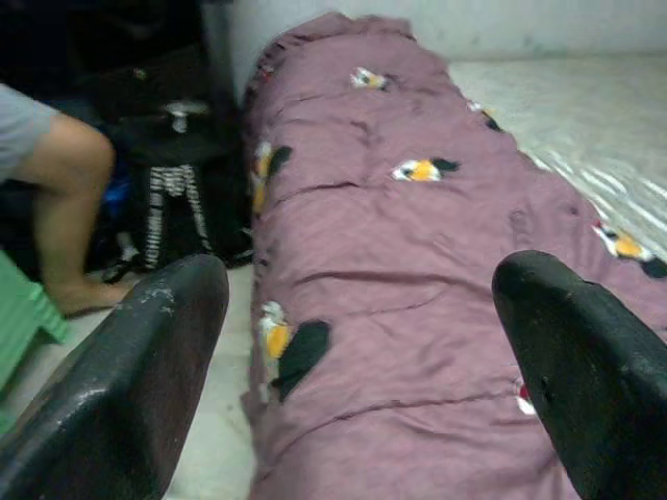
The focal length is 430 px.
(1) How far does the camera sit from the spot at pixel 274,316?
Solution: Maybe 22.2 inches.
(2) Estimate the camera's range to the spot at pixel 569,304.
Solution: Roughly 2.9 inches from the viewpoint.
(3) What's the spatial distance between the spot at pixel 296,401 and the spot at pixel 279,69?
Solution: approx 36.3 inches
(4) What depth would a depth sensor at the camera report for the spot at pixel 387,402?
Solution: 15.2 inches.
